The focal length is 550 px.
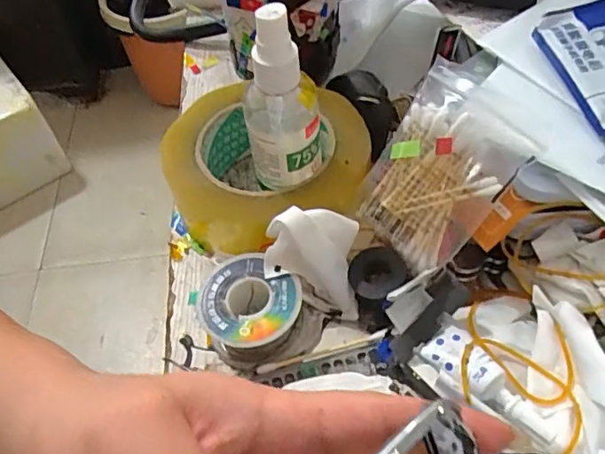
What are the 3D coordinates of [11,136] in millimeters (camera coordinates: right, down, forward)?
(-698, -216, 1333)

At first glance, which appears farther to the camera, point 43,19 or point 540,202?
point 43,19

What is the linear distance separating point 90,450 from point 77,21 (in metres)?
1.566

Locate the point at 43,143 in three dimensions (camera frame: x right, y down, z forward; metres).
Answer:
(-0.629, -0.203, 1.344)

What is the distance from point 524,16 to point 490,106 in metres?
0.099

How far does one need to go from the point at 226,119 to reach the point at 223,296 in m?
0.124

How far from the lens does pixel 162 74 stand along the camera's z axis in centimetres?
141.2

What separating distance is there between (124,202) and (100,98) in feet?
1.306

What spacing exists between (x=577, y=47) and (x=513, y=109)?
73 mm

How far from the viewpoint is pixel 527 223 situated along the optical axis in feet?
0.976

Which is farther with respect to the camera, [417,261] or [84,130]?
[84,130]

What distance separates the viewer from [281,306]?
0.281 m

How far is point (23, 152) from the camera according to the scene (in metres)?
1.346

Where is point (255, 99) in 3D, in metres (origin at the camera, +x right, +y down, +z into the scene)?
(-0.023, -0.064, 0.279)

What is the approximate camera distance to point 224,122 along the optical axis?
355 millimetres

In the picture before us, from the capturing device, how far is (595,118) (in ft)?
0.929

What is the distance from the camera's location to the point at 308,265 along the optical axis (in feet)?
0.941

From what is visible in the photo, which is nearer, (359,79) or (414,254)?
(414,254)

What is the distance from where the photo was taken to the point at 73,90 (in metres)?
1.576

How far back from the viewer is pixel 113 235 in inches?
53.14

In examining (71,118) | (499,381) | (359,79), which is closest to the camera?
(499,381)

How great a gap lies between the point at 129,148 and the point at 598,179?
4.418 ft

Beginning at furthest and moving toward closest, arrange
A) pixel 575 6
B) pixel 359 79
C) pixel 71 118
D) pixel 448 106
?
pixel 71 118 → pixel 359 79 → pixel 575 6 → pixel 448 106
